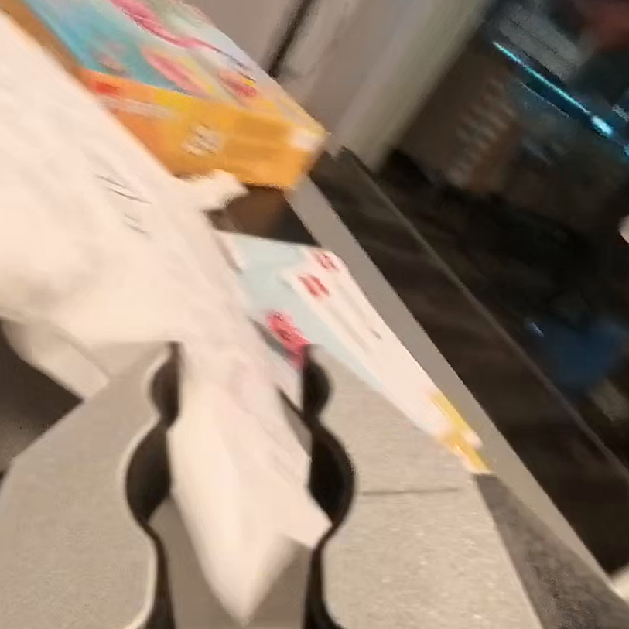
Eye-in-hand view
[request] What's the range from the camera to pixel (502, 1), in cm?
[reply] 364.8 cm or so.
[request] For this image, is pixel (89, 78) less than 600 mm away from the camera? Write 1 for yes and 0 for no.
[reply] 1
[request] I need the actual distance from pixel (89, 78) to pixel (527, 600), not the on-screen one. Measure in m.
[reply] About 0.366 m.
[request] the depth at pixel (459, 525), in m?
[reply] 0.085 m.
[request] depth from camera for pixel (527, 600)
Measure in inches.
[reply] About 2.9 in from the camera.
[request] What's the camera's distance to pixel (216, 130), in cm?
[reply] That's 47.1 cm.
